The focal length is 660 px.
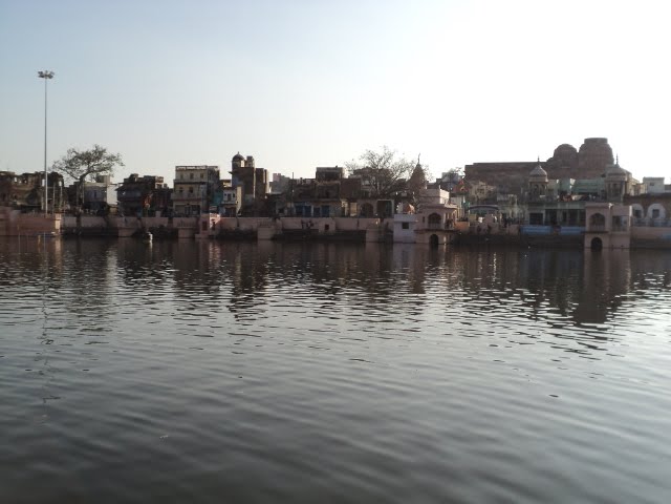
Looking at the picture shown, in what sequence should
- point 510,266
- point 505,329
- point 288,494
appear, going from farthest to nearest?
point 510,266 → point 505,329 → point 288,494

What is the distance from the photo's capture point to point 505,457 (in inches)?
319

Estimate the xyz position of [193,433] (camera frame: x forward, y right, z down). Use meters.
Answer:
(8.63, -1.86, 2.37)

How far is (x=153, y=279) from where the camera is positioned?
29203 millimetres

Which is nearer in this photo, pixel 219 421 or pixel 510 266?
pixel 219 421

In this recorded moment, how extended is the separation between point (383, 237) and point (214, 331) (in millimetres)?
61595

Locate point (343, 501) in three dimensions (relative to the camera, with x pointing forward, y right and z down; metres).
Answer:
(6.79, 0.08, 2.56)

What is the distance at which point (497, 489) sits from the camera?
7.13 metres

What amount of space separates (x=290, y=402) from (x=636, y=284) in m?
26.5

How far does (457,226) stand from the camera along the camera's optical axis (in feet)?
250

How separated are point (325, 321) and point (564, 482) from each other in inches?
437

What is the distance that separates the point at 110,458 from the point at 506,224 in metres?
71.7

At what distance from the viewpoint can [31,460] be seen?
7.62 m

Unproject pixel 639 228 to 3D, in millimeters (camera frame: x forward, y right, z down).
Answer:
(67938, 31277, -2431)

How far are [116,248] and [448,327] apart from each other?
46.9 meters

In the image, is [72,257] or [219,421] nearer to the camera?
[219,421]

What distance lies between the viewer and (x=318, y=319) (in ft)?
60.6

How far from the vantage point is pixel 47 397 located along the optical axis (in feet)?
33.2

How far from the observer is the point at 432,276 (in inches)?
1341

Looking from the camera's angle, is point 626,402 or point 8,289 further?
point 8,289

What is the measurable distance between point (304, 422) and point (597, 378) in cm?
608

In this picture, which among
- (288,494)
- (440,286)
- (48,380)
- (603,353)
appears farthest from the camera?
(440,286)

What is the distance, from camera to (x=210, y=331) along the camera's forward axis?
16203mm
